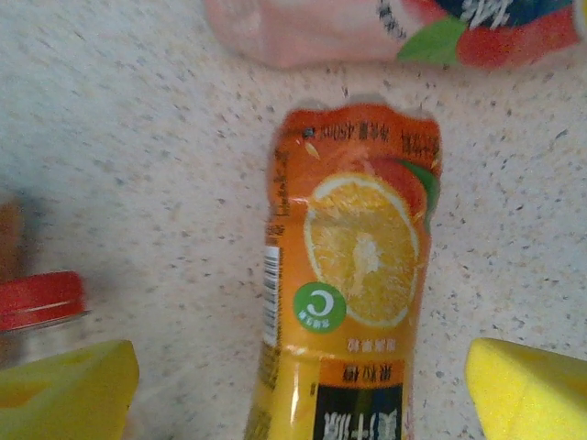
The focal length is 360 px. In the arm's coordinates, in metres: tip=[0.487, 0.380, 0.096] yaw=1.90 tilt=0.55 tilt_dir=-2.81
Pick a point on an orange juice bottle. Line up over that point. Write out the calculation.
Orange juice bottle: pixel (353, 276)
Going straight down, the gripper lands at: (300, 341)
Error right in the image ≈ 0.016 m
Error up in the image ≈ 0.020 m
Image right, in the arm's axes = (cos(yaw), sin(yaw)) = (cos(1.90), sin(1.90)) = (-0.323, 0.946)
Image up, in the arm's axes = (-sin(yaw), cos(yaw)) = (-0.946, -0.323)
Move = error right × image right + error up × image up = 0.016 × (-0.323, 0.946) + 0.020 × (-0.946, -0.323) = (-0.024, 0.009) m
Goal = tip + move = (0.487, 0.380) + (-0.024, 0.009) = (0.463, 0.389) m
Distance to move = √((-0.024)² + 0.009²) = 0.026 m
Lined up before the move (within 0.02 m)? 0.026 ≥ 0.02, so no
